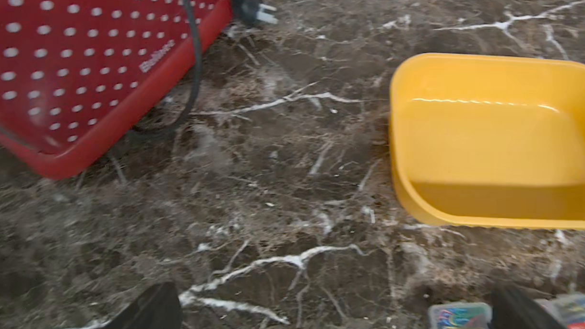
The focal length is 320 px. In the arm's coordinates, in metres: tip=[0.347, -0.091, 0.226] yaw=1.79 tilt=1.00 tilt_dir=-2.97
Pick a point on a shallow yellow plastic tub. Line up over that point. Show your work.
Shallow yellow plastic tub: at (520, 146)
Going straight down, the gripper lands at: (317, 310)
Gap right in the picture ≈ 0.227 m
Gap up in the picture ≈ 0.150 m
Picture right, in the arm's axes = (cos(yaw), sin(yaw)) = (cos(1.79), sin(1.79)) = (-0.217, 0.976)
Picture up, in the arm's axes = (-sin(yaw), cos(yaw)) = (-0.976, -0.217)
Move = gap right * picture right + gap up * picture up = 0.227 * (-0.217, 0.976) + 0.150 * (-0.976, -0.217) = (-0.196, 0.189) m
Goal = tip + move = (0.347, -0.091) + (-0.196, 0.189) = (0.151, 0.098) m
Distance to move = sqrt((-0.196)^2 + 0.189^2) = 0.272 m
Lined up before moving (within 0.02 m)? 0.272 >= 0.02, so no
